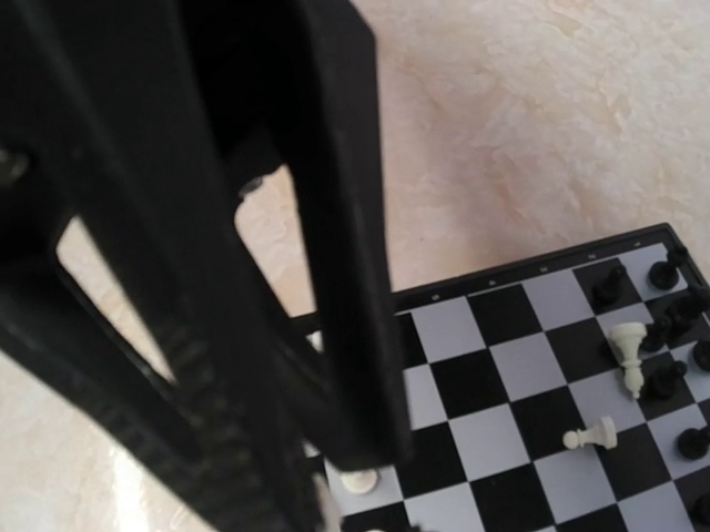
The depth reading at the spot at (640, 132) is 15.2 in.
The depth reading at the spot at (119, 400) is 3.0 in.
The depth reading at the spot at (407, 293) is 12.3 in.
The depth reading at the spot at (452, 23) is 18.5 in.
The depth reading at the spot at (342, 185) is 3.4 in.
